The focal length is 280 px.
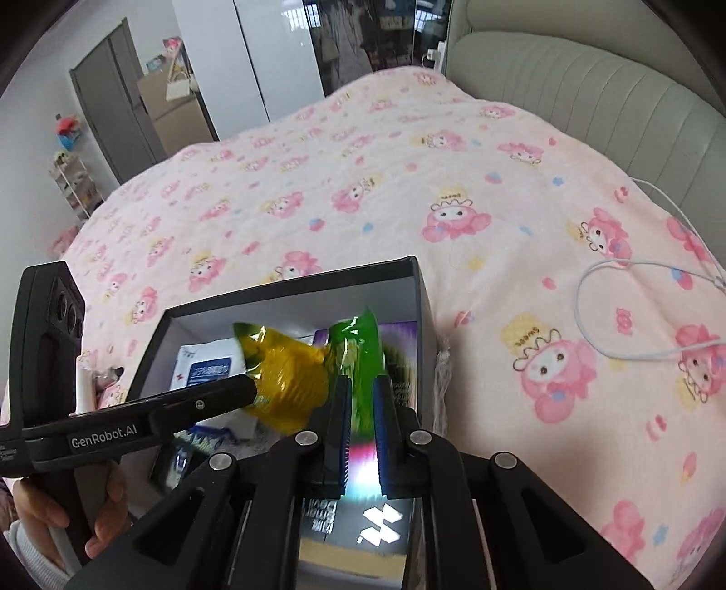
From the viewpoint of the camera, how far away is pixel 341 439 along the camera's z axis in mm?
79

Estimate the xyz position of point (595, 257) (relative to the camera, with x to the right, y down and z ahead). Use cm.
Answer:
(25.9, -5.8, 22.2)

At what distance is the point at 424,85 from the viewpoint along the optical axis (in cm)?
64.2

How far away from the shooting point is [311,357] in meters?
0.187

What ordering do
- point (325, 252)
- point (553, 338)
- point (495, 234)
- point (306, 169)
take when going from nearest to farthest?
point (553, 338), point (495, 234), point (325, 252), point (306, 169)

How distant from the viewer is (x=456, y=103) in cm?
54.0

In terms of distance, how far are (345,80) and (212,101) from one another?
34.34 inches

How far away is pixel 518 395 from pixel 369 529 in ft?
0.485

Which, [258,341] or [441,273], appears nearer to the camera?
[258,341]

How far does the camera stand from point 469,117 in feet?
1.481

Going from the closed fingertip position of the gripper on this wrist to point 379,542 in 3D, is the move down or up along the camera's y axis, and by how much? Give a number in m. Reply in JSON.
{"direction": "down", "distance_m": 0.110}

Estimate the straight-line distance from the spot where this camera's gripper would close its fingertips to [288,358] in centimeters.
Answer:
6.9

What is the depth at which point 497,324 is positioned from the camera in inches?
8.99

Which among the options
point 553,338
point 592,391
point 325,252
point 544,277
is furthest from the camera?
point 325,252

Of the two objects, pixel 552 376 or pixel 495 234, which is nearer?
pixel 552 376

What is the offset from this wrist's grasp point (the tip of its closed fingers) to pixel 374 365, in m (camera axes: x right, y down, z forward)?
(0.009, 0.001, 0.060)

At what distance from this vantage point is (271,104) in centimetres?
134.7

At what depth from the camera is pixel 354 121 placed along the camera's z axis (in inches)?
25.73

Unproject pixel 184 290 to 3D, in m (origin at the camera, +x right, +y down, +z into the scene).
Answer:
(-0.305, -0.034, 0.419)

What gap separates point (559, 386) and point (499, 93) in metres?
0.706

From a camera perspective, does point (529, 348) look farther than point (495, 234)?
No

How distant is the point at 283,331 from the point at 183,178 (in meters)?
0.799

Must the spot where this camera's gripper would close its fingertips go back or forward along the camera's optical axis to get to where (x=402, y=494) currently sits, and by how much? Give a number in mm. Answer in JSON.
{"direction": "back", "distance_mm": 64}

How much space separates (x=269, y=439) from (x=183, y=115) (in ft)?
7.099

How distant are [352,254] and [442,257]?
4.70 inches

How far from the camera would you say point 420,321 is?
0.508 ft

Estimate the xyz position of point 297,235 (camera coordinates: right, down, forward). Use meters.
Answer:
(-0.100, -0.121, 0.435)
